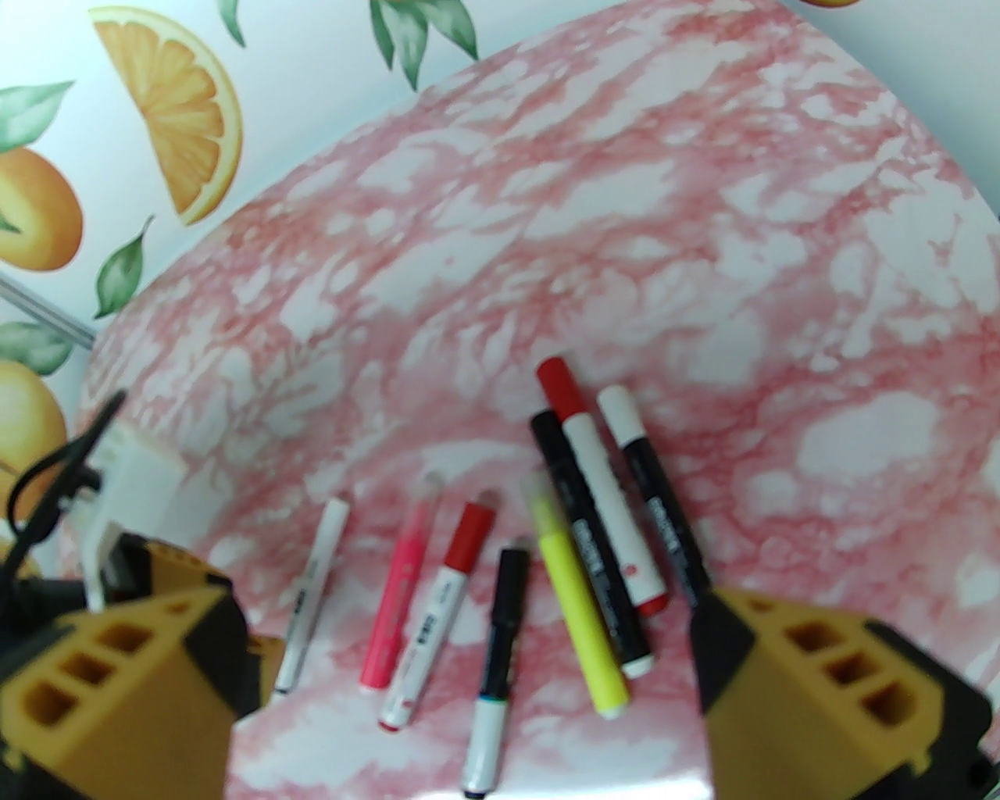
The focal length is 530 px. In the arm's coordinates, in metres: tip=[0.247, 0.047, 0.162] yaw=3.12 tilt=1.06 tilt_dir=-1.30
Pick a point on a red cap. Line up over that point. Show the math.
Red cap: pixel (477, 518)
Where the gripper would land: (630, 630)
Gap right in the image ≈ -0.074 m
Gap up in the image ≈ 0.065 m
Image right, in the arm's axes = (cos(yaw), sin(yaw)) = (cos(3.12), sin(3.12)) = (-1.000, 0.022)
Image up, in the arm's axes = (-sin(yaw), cos(yaw)) = (-0.022, -1.000)
Move = gap right * image right + gap up * image up = -0.074 * (-1.000, 0.022) + 0.065 * (-0.022, -1.000) = (0.073, -0.067) m
Target = tip + move = (0.247, 0.047) + (0.073, -0.067) = (0.320, -0.020) m
Distance to move = sqrt(0.073^2 + (-0.067)^2) = 0.099 m
Lined up already (within 0.02 m)? 0.099 >= 0.02, so no
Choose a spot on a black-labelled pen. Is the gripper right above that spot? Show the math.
Black-labelled pen: pixel (591, 540)
Where the gripper would land: (630, 630)
Gap right in the image ≈ -0.014 m
Gap up in the image ≈ 0.045 m
Image right, in the arm's axes = (cos(yaw), sin(yaw)) = (cos(3.12), sin(3.12)) = (-1.000, 0.022)
Image up, in the arm's axes = (-sin(yaw), cos(yaw)) = (-0.022, -1.000)
Move = gap right * image right + gap up * image up = -0.014 * (-1.000, 0.022) + 0.045 * (-0.022, -1.000) = (0.013, -0.045) m
Target = tip + move = (0.247, 0.047) + (0.013, -0.045) = (0.260, 0.002) m
Distance to move = sqrt(0.013^2 + (-0.045)^2) = 0.047 m
Lined up (within 0.02 m)? 0.047 >= 0.02, so no
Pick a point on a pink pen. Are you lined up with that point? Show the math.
Pink pen: pixel (404, 570)
Where the gripper would land: (630, 630)
Gap right in the image ≈ -0.122 m
Gap up in the image ≈ 0.040 m
Image right, in the arm's axes = (cos(yaw), sin(yaw)) = (cos(3.12), sin(3.12)) = (-1.000, 0.022)
Image up, in the arm's axes = (-sin(yaw), cos(yaw)) = (-0.022, -1.000)
Move = gap right * image right + gap up * image up = -0.122 * (-1.000, 0.022) + 0.040 * (-0.022, -1.000) = (0.121, -0.043) m
Target = tip + move = (0.247, 0.047) + (0.121, -0.043) = (0.368, 0.004) m
Distance to move = sqrt(0.121^2 + (-0.043)^2) = 0.128 m
Lined up (within 0.02 m)? 0.128 >= 0.02, so no
